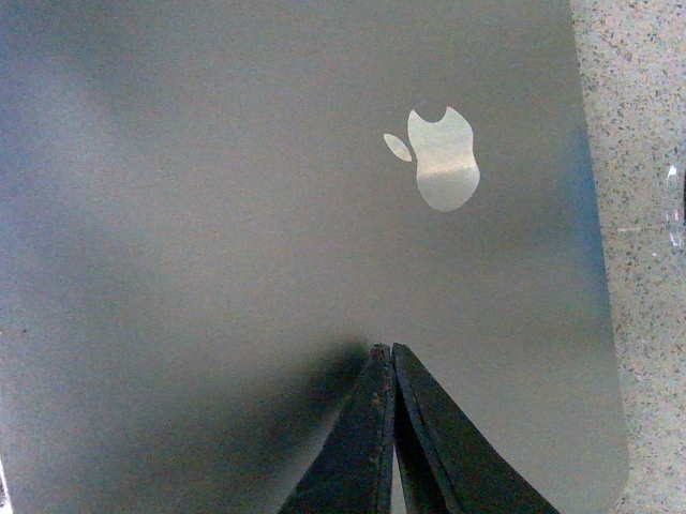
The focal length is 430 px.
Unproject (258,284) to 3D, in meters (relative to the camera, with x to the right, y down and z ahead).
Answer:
(-0.018, 0.005, 0.089)

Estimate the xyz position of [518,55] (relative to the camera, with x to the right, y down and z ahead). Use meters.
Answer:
(0.067, -0.079, 0.162)

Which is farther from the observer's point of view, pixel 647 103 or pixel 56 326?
pixel 647 103

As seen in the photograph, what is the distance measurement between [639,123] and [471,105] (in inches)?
5.16

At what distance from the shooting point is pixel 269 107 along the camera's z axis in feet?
0.296

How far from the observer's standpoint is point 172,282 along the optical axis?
0.251ft

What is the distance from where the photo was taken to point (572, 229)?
18.2cm

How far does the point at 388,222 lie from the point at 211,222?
0.144 ft

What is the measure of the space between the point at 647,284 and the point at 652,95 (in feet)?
0.310

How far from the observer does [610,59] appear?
0.205 meters

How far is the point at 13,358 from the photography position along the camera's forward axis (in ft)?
0.219

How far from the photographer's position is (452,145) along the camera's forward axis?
0.127 m

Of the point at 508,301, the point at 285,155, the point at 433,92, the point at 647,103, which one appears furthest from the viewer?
the point at 647,103

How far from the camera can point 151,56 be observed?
0.252 ft

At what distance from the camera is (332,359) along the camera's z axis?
9.7 cm

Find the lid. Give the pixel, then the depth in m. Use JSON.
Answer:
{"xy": [214, 214], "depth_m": 0.082}

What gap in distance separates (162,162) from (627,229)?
0.713 ft

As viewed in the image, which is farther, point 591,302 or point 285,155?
point 591,302
